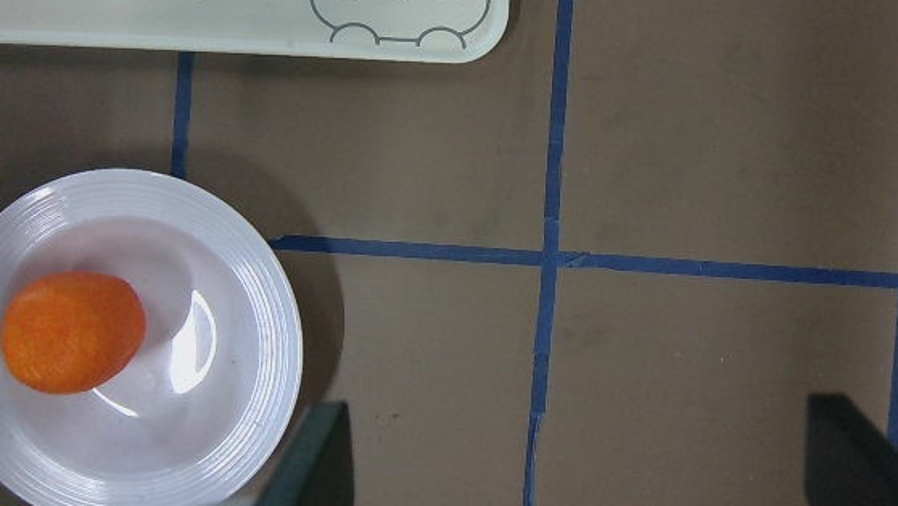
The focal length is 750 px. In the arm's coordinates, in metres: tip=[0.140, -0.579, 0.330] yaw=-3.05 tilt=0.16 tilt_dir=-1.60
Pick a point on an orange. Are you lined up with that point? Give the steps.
Orange: at (73, 323)
Where the gripper would land: (530, 257)
Offset right in the picture ≈ -0.263 m
Offset up in the picture ≈ -0.025 m
Picture right, in the arm's axes = (cos(yaw), sin(yaw)) = (cos(-3.05), sin(-3.05)) = (-0.996, -0.091)
Picture up, in the arm's axes = (-sin(yaw), cos(yaw)) = (0.091, -0.996)
Move = offset right × picture right + offset up × picture up = -0.263 × (-0.996, -0.091) + (-0.025) × (0.091, -0.996) = (0.260, 0.049) m
Target = tip + move = (0.140, -0.579) + (0.260, 0.049) = (0.400, -0.530) m
Distance to move = √(0.260² + 0.049²) = 0.265 m
Lined up (within 0.02 m)? 0.265 ≥ 0.02, so no
